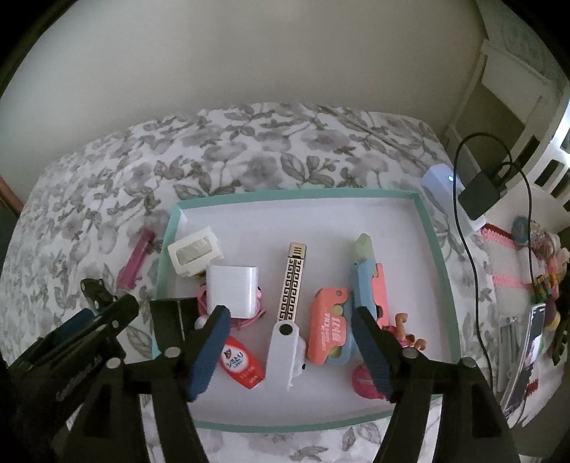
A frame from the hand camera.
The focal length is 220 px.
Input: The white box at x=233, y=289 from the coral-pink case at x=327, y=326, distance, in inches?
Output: 3.3 inches
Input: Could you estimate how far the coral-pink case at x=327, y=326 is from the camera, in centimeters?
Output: 17.7 centimeters, roughly.
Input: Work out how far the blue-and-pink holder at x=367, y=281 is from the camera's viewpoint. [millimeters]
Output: The depth is 181 millimeters.
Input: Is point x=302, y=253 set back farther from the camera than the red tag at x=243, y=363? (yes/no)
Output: Yes
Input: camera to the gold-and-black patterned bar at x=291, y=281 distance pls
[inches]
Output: Maybe 7.7 inches.
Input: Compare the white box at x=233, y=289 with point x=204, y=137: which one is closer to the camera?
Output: That would be the white box at x=233, y=289.
